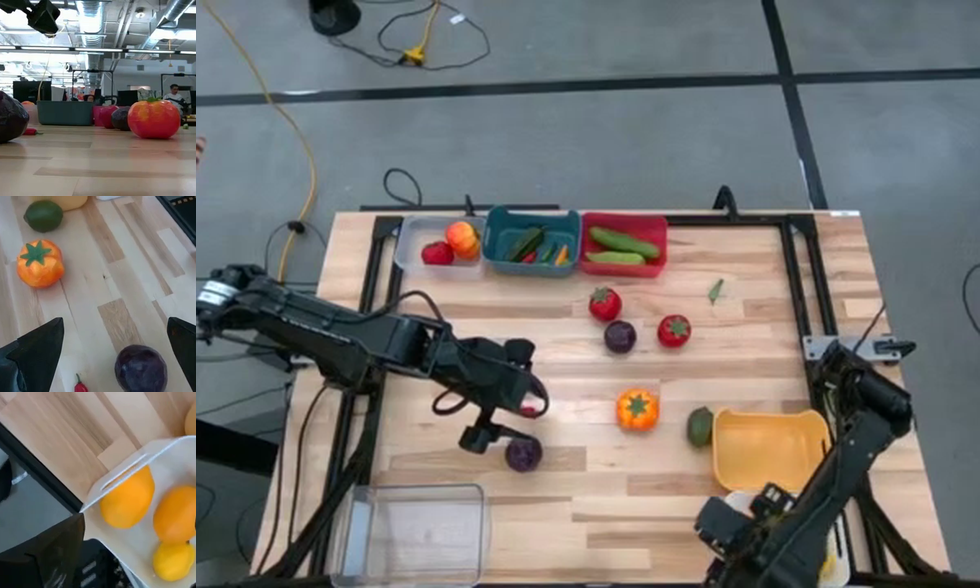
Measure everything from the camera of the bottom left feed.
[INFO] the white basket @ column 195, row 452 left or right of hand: Right
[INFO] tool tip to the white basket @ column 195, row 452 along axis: 8.1 cm
